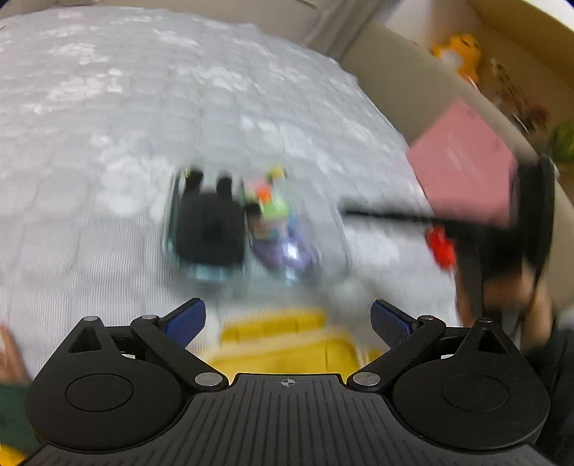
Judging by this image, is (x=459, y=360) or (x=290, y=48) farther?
(x=290, y=48)

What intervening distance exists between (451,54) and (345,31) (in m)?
0.862

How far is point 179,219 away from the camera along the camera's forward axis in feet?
0.744

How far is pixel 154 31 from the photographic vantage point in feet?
1.832

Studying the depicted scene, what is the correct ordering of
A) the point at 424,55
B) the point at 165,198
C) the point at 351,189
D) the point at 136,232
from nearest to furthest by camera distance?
the point at 136,232 < the point at 165,198 < the point at 351,189 < the point at 424,55

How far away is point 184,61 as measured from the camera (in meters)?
0.501

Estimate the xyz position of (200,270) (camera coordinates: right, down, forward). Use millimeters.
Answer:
(-70, 28, 210)

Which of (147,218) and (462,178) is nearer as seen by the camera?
(147,218)

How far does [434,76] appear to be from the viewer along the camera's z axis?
755mm

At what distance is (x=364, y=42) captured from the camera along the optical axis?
1058 millimetres

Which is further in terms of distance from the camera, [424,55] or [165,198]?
[424,55]

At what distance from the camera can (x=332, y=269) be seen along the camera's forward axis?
34.4 cm

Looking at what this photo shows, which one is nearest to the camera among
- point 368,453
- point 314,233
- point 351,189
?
point 368,453

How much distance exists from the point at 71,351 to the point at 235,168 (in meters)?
0.335

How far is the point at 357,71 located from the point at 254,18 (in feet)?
3.415

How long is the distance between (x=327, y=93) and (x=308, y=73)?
5.28 inches

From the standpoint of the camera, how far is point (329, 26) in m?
1.492

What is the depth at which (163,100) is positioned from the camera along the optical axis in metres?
0.387

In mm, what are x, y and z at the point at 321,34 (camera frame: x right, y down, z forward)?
(256, -1484, 1553)

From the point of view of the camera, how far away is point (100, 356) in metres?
0.060

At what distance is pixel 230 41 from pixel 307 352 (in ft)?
2.996

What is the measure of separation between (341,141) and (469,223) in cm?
47.5

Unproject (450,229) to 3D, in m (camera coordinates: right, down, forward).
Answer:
(0.108, -0.005, 0.153)
